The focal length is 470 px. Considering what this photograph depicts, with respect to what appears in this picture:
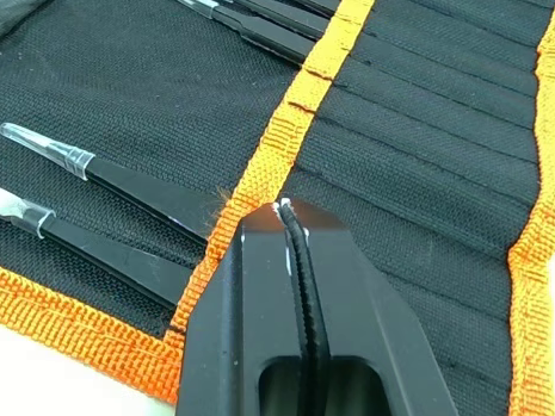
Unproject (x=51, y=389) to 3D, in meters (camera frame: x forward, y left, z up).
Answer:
(0.089, 0.043, -0.035)

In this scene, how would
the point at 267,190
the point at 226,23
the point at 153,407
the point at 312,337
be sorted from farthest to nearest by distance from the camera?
the point at 226,23
the point at 267,190
the point at 153,407
the point at 312,337

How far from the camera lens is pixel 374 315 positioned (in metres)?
0.066

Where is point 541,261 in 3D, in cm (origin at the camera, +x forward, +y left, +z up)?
(11.7, -6.1, -1.2)

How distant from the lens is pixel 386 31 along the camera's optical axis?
15.2 cm

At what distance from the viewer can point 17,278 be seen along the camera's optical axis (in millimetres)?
95

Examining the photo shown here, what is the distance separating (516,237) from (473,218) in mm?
11

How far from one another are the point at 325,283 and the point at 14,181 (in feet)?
0.259

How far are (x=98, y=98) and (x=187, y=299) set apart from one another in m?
0.060

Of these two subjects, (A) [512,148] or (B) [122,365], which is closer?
(B) [122,365]

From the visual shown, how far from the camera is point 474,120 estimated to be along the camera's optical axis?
13.7 cm

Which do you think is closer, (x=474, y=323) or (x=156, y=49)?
(x=474, y=323)

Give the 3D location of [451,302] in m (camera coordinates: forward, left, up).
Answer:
(0.108, -0.038, -0.020)

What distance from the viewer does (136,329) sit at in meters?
0.096

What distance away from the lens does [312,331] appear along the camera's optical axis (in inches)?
2.50

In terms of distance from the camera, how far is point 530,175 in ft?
0.414

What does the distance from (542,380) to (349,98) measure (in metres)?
0.079

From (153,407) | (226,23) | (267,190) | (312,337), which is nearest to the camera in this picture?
(312,337)

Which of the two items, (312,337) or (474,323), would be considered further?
(474,323)

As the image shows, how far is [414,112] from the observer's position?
5.27 inches

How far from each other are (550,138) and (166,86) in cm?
10.6

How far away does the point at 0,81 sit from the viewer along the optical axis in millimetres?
118

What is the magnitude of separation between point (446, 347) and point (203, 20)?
0.112 meters
